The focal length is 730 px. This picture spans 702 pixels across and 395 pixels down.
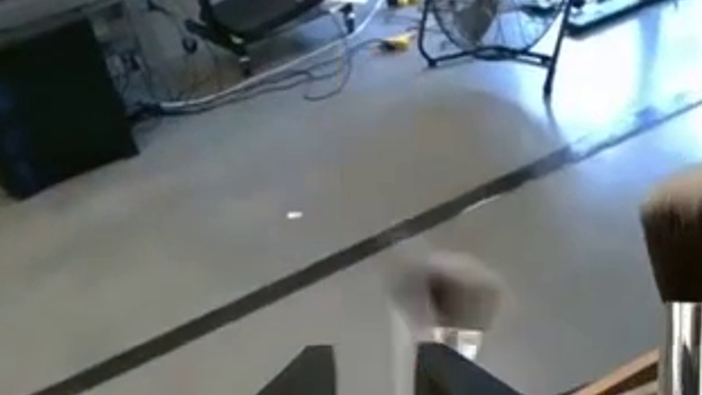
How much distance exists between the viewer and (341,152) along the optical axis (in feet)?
7.588

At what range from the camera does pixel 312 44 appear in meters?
3.072

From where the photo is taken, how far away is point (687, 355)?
0.136 meters

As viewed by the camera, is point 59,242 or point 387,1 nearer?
point 59,242

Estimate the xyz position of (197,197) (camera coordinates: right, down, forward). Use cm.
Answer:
(-47.4, 0.3, 223.5)

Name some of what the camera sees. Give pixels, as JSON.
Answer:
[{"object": "blurred brush", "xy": [448, 328]}]

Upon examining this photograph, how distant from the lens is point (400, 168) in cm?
216.5

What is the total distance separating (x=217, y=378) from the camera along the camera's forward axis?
1.532 m

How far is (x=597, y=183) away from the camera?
1918 mm

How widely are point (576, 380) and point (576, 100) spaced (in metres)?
1.185

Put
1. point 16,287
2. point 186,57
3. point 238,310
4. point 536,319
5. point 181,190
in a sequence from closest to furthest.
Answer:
point 536,319
point 238,310
point 16,287
point 181,190
point 186,57

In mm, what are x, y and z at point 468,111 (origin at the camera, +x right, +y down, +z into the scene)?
(370, -269, 2386)

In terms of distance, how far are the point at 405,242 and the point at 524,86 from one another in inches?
35.57

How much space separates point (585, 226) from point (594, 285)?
22.6cm

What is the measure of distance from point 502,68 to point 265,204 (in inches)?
40.74

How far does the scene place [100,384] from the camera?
5.167 ft

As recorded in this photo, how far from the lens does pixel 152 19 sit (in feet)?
9.753

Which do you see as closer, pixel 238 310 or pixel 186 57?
pixel 238 310
